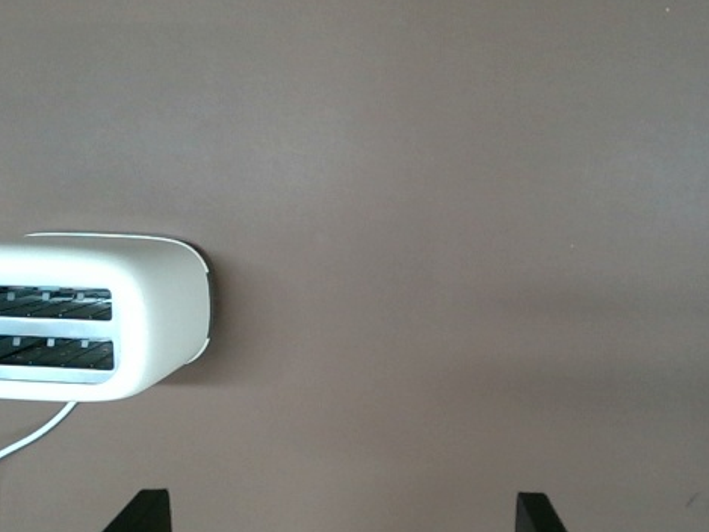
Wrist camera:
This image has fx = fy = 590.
1. How much distance separates the camera from the surface at (151, 283)? Measure in cm. Just the number.
49.5
2. The surface at (40, 496): more than 30 cm from the lens or not? Answer yes or no.
Yes
3. What distance separates the surface at (182, 526) from the surface at (151, 283)? Measure in cm. Just the number.
33.4
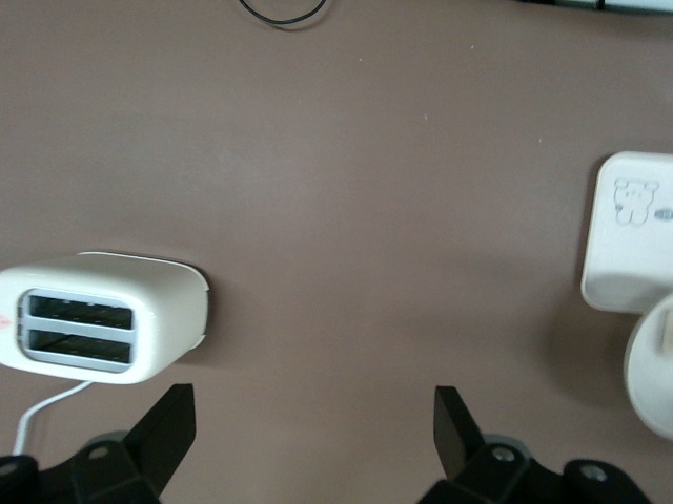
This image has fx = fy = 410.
4. How much distance separates the camera from the surface at (517, 454)? Measure in cm. Just the number.
10.5
5. The surface at (338, 336): more than 150 cm from the lens or not? Answer yes or no.
No
6. What distance separates the surface at (514, 164) from the surface at (603, 483)? Measure in cm. Just the number.
55.3
